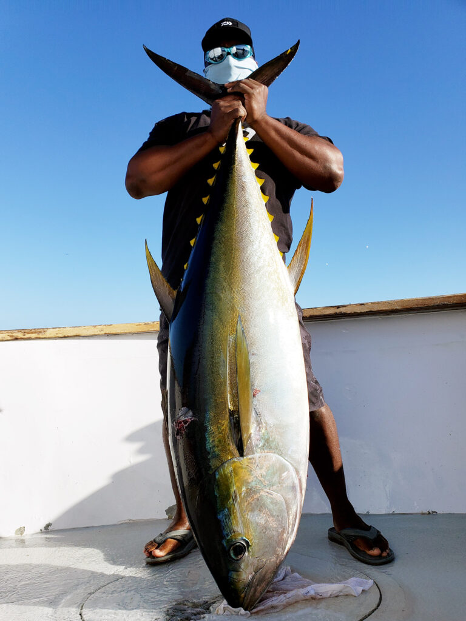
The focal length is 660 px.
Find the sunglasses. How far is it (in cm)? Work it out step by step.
Position in the image: (226, 51)
Opposite edges: (204, 56), (252, 50)
Apparent span = √((252 - 204)² + (56 - 50)²) = 48 px
True span ≈ 15.9 cm
Depth = focal length · true span / apparent span = 660 · 15.9 / 48 = 218.6 cm
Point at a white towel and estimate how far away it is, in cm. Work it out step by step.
Position in the image: (295, 593)
Opposite edges: (210, 609), (372, 580)
Apparent span = √((372 - 210)² + (609 - 580)²) = 165 px
True span ≈ 42.1 cm
Depth = focal length · true span / apparent span = 660 · 42.1 / 165 = 168.4 cm
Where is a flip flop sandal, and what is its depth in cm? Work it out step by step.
Position in the image: (354, 549)
Opposite edges: (329, 528), (392, 560)
Apparent span = √((392 - 329)² + (560 - 528)²) = 71 px
True span ≈ 21.3 cm
Depth = focal length · true span / apparent span = 660 · 21.3 / 71 = 198.0 cm
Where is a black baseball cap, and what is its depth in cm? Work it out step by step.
Position in the image: (226, 32)
Opposite edges: (202, 40), (248, 28)
Apparent span = √((248 - 202)² + (40 - 28)²) = 48 px
True span ≈ 15.9 cm
Depth = focal length · true span / apparent span = 660 · 15.9 / 48 = 218.6 cm
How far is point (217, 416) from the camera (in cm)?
151.4
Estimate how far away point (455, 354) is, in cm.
248.6
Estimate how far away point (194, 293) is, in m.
1.643
